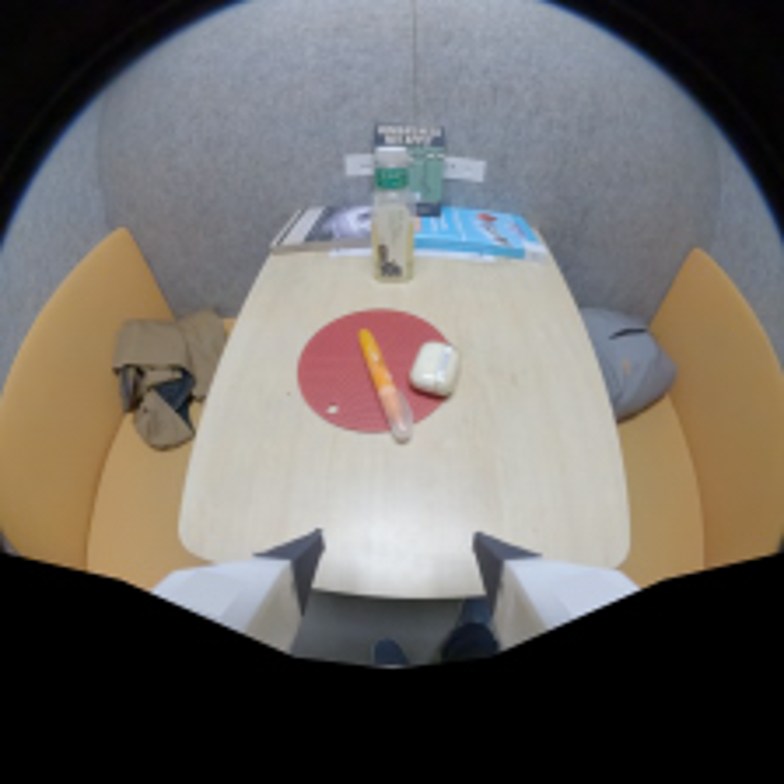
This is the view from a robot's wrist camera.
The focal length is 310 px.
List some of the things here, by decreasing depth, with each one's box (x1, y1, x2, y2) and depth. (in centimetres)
1. grey bag: [581, 308, 676, 420], 50.6 cm
2. blue book: [416, 206, 542, 259], 50.2 cm
3. clear plastic bottle: [371, 147, 413, 284], 34.1 cm
4. red round placemat: [298, 308, 448, 434], 32.1 cm
5. white earbud case: [410, 343, 458, 396], 29.4 cm
6. orange marker: [357, 329, 413, 441], 27.4 cm

